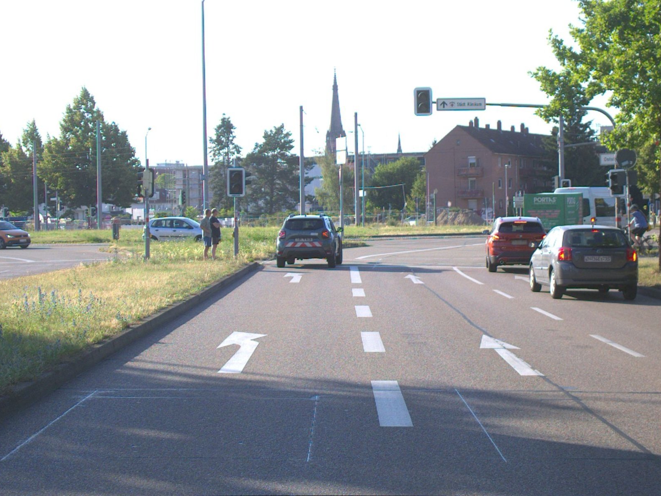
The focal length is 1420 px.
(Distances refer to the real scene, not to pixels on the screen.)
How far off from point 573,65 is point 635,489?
25.6 metres

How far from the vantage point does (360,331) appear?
64.4ft

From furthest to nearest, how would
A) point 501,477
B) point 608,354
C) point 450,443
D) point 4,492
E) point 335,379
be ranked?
point 608,354, point 335,379, point 450,443, point 501,477, point 4,492

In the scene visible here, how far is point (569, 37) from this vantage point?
32974 millimetres

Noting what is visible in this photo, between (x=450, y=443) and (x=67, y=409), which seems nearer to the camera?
(x=450, y=443)

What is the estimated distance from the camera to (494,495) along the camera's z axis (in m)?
8.15

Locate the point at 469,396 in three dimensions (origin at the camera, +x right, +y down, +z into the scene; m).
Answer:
(1.24, 1.31, 12.60)

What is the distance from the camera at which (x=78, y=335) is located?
15534 millimetres

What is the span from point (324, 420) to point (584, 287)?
688 inches

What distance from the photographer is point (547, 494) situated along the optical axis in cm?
816

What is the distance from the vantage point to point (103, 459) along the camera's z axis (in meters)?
9.23

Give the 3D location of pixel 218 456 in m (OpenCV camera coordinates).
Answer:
(-0.74, 1.37, 9.37)

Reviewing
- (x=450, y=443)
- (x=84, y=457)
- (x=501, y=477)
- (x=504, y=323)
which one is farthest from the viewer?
(x=504, y=323)

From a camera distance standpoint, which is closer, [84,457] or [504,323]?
[84,457]

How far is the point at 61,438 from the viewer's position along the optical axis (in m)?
10.1

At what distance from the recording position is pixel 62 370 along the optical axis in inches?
511

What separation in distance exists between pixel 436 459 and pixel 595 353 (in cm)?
794

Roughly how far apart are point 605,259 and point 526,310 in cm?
336

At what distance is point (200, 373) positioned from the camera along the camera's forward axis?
14.3 meters

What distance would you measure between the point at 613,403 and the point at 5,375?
203 inches

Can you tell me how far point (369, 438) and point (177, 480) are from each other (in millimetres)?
2046

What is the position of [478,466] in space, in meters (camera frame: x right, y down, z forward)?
(0.95, 1.39, 9.09)

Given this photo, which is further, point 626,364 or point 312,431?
point 626,364
